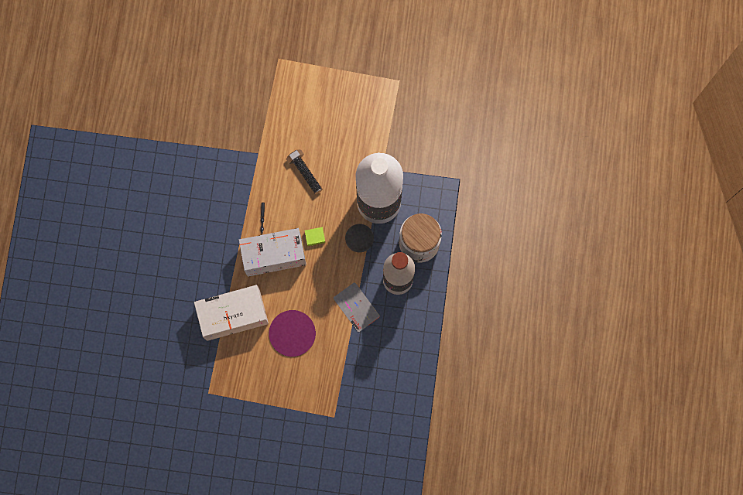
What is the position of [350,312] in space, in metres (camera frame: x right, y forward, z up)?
(-0.041, 2.847, -0.129)

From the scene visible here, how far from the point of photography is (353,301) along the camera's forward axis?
285.1cm

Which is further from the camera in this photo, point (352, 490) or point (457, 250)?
point (457, 250)

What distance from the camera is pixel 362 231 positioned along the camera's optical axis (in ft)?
9.255

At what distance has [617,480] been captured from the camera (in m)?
3.588

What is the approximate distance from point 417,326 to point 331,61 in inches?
45.50

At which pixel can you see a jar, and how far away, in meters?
[420, 237], 2.758 meters

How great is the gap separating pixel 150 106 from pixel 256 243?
109.0cm

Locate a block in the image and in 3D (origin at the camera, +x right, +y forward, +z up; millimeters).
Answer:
(315, 236), at (-111, 2858, 22)

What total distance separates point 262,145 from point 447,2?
3.573 feet

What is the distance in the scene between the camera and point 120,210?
288.6cm

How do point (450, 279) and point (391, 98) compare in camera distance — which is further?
point (450, 279)

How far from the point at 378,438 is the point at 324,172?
0.542 metres

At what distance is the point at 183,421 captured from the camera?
281.1 cm

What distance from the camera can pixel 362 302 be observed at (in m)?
2.851

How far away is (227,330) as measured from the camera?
9.119 ft

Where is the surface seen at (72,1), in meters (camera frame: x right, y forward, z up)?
(-0.792, 3.813, 0.650)

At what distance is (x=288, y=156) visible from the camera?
287.7 centimetres
